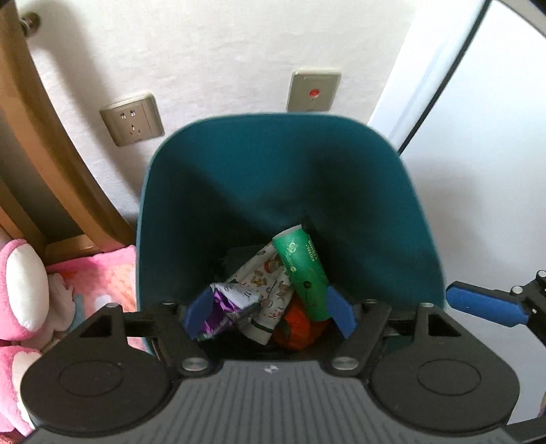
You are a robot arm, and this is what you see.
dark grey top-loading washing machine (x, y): not in frame
